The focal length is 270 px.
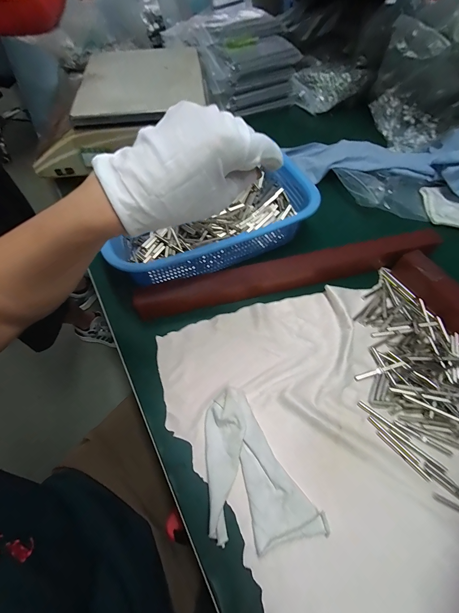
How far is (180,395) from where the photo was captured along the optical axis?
0.297 metres

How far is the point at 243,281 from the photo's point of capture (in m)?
0.348

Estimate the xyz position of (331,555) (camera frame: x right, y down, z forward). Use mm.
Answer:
(85, 207, 228)

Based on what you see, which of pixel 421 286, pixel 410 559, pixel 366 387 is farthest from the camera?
pixel 421 286

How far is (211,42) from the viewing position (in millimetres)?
533

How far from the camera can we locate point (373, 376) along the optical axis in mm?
301

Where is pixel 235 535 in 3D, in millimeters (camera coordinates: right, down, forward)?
(5, 195, 233)

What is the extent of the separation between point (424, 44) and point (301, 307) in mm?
556

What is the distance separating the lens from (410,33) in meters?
0.508

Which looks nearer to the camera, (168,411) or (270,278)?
(168,411)

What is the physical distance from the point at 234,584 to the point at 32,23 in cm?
79.0

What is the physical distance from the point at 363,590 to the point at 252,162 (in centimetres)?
34.0

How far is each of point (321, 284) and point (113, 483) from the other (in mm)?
469

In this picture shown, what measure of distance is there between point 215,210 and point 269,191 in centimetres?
23.8

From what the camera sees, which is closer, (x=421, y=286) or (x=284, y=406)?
(x=284, y=406)

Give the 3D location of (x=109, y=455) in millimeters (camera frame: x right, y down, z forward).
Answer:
(-209, 260, 479)

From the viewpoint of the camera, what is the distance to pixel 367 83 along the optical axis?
0.580 meters

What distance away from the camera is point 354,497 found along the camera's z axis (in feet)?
0.808

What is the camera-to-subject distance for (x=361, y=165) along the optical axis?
460 millimetres

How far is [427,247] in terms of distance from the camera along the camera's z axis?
35.9 centimetres

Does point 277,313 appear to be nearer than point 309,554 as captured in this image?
No

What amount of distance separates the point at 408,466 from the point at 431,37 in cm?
69.3

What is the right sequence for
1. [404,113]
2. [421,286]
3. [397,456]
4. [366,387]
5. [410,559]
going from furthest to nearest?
1. [404,113]
2. [421,286]
3. [366,387]
4. [397,456]
5. [410,559]
